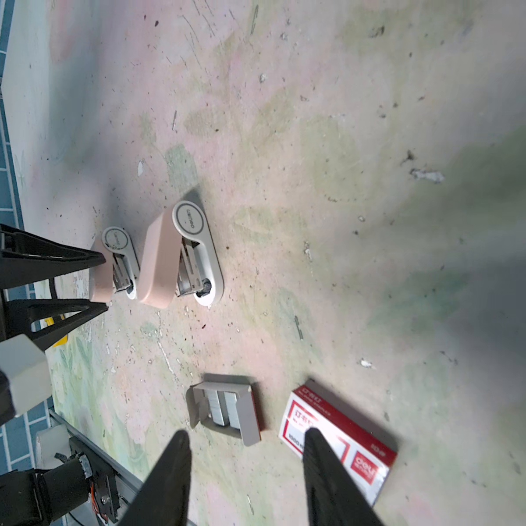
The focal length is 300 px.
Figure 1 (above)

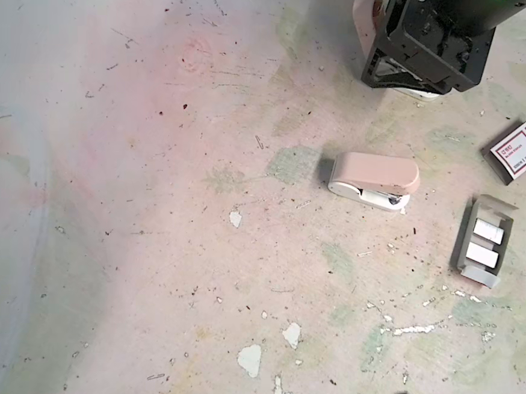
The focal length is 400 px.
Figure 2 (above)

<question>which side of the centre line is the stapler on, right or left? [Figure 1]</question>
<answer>left</answer>
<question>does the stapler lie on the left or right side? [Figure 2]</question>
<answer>right</answer>
